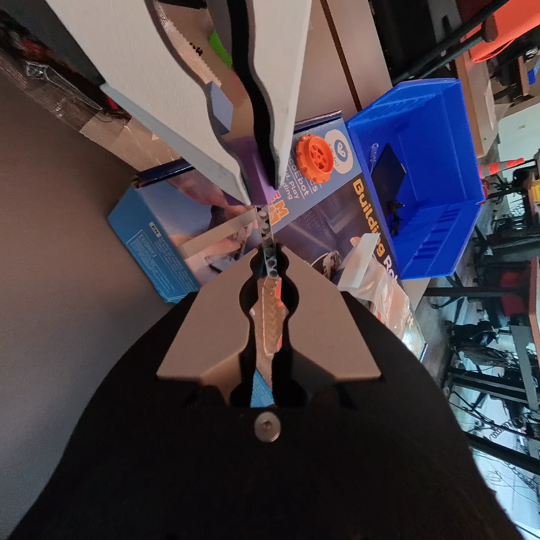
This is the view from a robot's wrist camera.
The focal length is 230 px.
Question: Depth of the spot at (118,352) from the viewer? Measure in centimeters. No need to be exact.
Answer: 15

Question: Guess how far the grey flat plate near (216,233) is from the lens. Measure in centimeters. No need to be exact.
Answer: 13

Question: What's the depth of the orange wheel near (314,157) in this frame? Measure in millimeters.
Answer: 183

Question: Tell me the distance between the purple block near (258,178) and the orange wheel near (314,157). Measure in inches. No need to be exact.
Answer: 4

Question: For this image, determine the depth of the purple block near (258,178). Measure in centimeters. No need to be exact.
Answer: 10

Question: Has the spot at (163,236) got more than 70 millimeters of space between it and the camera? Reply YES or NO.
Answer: YES

